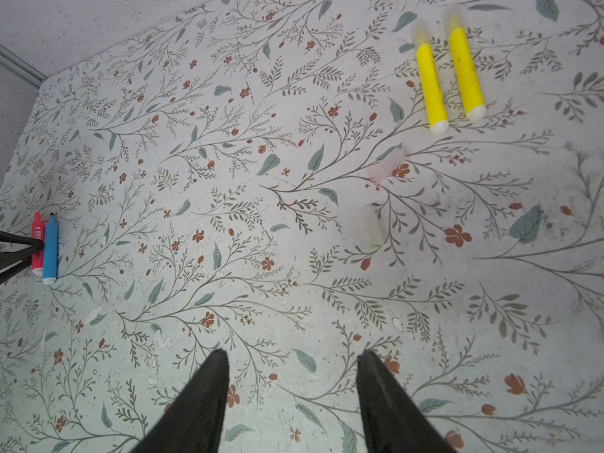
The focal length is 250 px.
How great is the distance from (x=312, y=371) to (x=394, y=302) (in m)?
0.093

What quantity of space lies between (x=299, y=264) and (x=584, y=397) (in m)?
0.217

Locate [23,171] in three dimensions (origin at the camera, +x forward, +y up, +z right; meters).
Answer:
(0.516, 0.111, -0.597)

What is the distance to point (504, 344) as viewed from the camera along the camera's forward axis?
0.635ft

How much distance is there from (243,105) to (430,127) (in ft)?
0.793

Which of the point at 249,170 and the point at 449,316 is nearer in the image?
the point at 449,316

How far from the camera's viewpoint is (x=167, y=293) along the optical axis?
0.306 meters

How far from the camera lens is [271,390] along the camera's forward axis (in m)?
0.237

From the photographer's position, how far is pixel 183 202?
13.28 inches

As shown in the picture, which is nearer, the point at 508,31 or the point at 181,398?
the point at 181,398

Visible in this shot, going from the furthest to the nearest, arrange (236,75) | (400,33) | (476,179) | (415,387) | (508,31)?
1. (236,75)
2. (400,33)
3. (508,31)
4. (476,179)
5. (415,387)

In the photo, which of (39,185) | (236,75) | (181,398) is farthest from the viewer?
(39,185)

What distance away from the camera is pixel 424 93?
0.257 m

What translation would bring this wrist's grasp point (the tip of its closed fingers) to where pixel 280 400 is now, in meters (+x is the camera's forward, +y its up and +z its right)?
(0.137, -0.099, -0.016)

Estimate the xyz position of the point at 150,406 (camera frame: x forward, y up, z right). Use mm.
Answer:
(272, -182, -164)

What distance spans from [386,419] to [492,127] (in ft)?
0.859

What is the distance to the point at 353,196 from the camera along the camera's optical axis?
26.2 cm

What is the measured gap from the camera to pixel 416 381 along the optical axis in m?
0.204

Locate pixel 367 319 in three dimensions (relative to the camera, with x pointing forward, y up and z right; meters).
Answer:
(0.227, -0.077, 0.058)

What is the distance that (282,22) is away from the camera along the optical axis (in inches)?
14.63

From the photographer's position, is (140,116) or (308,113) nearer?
(308,113)

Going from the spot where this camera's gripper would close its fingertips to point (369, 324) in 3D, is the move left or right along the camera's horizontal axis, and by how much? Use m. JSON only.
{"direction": "right", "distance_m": 0.063}

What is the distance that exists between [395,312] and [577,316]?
4.68 inches

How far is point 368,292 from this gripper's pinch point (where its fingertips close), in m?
0.152

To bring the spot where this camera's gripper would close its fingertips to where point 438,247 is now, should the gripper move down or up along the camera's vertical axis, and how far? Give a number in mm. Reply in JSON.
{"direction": "up", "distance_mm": 31}

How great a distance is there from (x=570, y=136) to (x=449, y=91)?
0.103 meters

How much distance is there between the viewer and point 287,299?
255 millimetres
